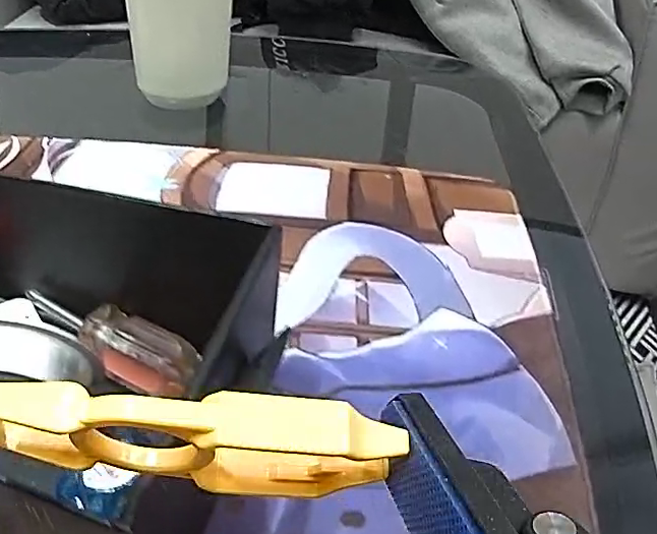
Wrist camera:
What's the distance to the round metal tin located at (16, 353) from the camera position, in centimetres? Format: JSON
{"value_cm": 18}
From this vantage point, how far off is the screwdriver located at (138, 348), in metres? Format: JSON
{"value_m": 0.22}
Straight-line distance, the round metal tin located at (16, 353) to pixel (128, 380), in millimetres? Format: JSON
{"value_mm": 50}
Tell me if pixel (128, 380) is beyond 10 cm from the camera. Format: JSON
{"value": true}
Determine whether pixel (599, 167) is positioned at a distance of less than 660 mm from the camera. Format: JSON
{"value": false}
